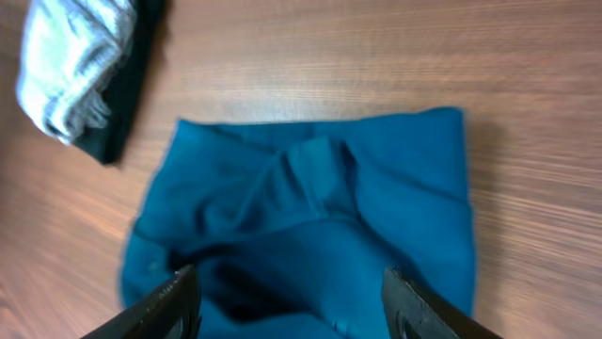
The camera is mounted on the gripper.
Is the black garment located at (101, 141) left or right of the gripper, and by how much, in cm? Count right as positive.
-26.9
Compute the distance along the gripper's forward axis from the finger tips to the black garment located at (101, 141). In cm, please.
31.5
Measure the gap from the fingertips to the blue garment located at (299, 205). In cm, please.
14.7
